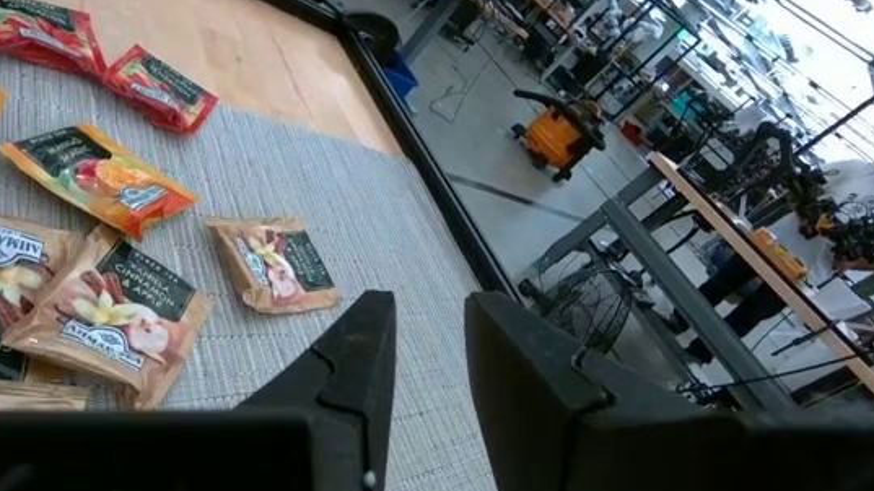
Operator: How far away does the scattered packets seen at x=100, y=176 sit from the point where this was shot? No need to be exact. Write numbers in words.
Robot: Ten inches
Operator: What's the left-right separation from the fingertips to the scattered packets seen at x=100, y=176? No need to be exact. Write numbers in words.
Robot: Left: six inches
